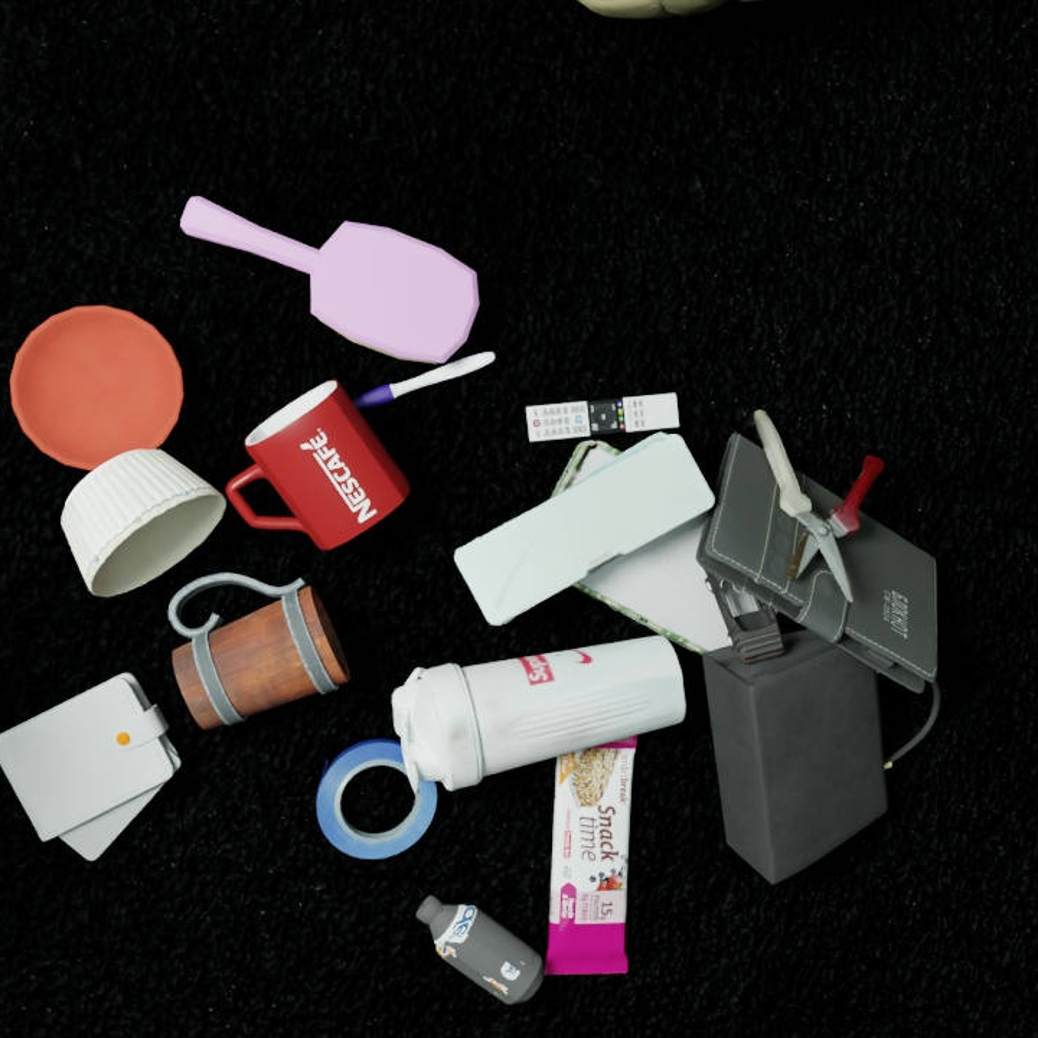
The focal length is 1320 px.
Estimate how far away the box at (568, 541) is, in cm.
100.7
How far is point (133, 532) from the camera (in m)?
0.938
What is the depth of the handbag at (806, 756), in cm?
107.0
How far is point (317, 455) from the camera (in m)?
0.953
